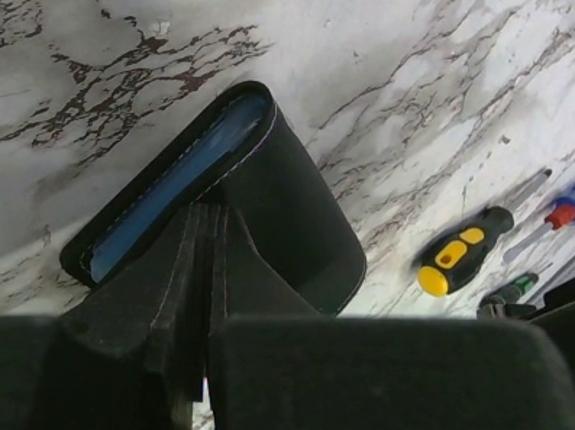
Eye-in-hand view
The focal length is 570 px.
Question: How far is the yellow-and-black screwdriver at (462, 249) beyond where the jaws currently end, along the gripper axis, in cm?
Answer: 7.5 cm

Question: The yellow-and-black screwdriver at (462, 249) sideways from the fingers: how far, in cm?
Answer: right by 13.2 cm

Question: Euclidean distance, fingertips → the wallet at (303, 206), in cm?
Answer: 3.8 cm

